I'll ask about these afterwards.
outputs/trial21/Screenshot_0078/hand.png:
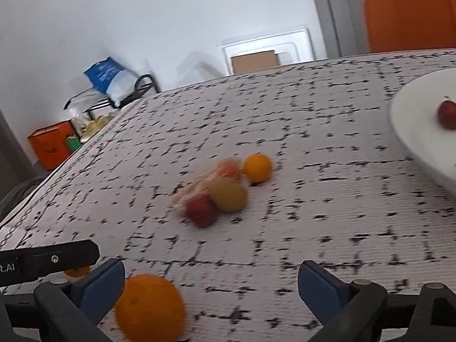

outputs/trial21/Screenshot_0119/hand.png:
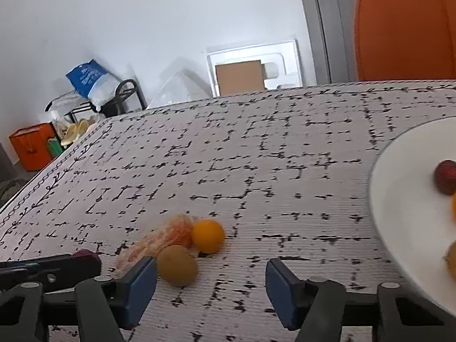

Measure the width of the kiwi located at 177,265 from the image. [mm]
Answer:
About 29 mm
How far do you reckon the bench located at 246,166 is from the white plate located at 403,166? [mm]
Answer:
About 142 mm
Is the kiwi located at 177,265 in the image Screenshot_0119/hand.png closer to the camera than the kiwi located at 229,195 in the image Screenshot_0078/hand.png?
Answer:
Yes
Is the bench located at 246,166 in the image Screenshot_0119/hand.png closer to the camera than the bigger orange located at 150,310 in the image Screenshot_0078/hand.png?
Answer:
No
